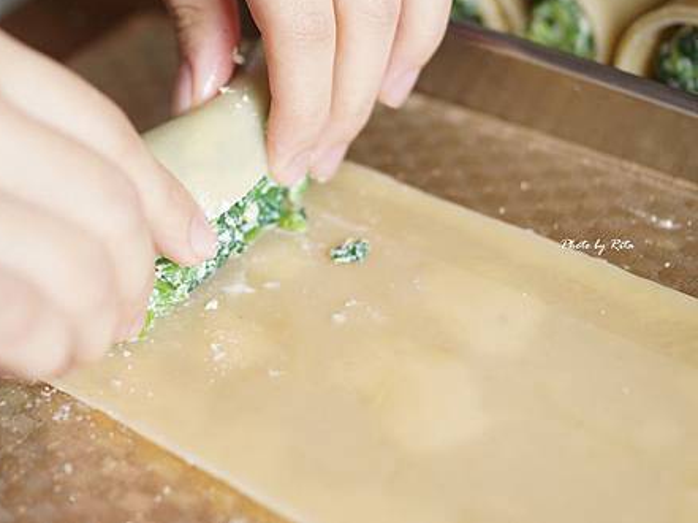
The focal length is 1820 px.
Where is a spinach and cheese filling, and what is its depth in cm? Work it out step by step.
Pixel: (228, 241)
Endpoints: (144, 322), (306, 181)
Apparent size = sqrt((306 - 144)**2 + (322 - 181)**2) = 215 px
Physical size ~ 4.7 cm
Depth = focal length * physical size / apparent size = 1820 * 4.7 / 215 = 39.8 cm
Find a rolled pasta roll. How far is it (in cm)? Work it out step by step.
Pixel: (223, 181)
Endpoints: (144, 330), (258, 57)
Apparent size = sqrt((258 - 144)**2 + (330 - 57)**2) = 296 px
Physical size ~ 6.3 cm
Depth = focal length * physical size / apparent size = 1820 * 6.3 / 296 = 38.7 cm
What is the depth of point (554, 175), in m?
0.427
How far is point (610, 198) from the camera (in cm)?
41.9
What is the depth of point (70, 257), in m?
0.305
